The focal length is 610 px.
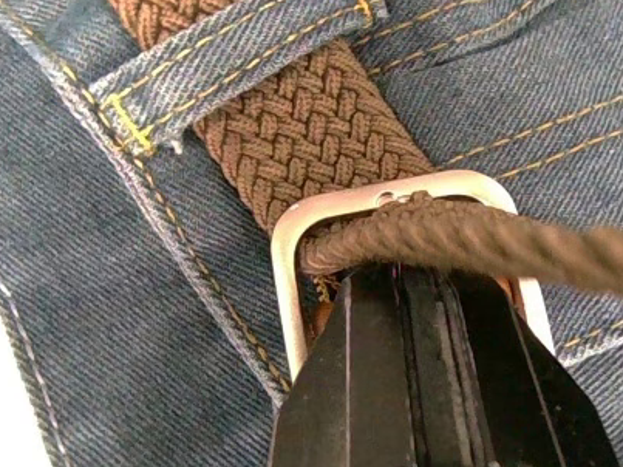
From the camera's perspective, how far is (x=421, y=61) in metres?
0.112

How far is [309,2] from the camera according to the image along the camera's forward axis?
10.5 cm

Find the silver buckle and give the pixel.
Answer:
(289,280)

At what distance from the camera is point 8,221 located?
11.8 cm

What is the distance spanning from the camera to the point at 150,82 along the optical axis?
10.4 centimetres

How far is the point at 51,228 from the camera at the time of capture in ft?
0.382

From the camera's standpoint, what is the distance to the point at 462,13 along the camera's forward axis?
10.9 centimetres

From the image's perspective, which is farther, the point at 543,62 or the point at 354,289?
the point at 543,62

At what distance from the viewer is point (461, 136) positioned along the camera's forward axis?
10.7cm

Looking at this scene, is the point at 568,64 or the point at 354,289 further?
the point at 568,64

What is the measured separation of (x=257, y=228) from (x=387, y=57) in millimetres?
40

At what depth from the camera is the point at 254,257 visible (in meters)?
0.107

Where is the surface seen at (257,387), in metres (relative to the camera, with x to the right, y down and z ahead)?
(-0.009, 0.026, 0.104)

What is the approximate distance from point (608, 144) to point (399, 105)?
38mm

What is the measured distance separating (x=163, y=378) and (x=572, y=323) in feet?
0.231

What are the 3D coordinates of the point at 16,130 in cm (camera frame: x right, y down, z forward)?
(-5.5, -1.9, 12.1)
